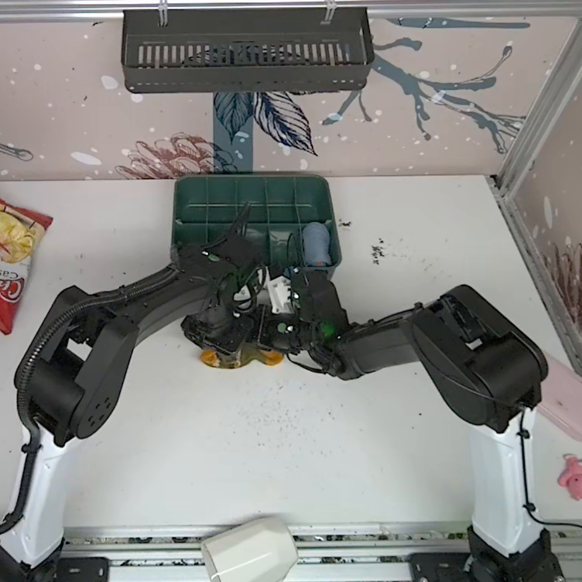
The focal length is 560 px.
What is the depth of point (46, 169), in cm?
123.4
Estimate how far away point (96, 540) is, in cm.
80.9
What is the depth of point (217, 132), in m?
1.182
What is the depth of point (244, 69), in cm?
107.1
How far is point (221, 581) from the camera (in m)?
0.687
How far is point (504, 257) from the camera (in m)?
1.109
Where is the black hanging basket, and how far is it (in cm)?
(162, 54), 94.7 cm
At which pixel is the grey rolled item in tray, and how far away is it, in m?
(316, 238), 1.040 m
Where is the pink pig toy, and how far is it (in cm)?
(577, 476), 81.9 cm
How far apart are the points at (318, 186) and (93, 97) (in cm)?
48.0
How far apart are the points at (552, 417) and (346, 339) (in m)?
0.395
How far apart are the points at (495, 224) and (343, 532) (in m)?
0.691
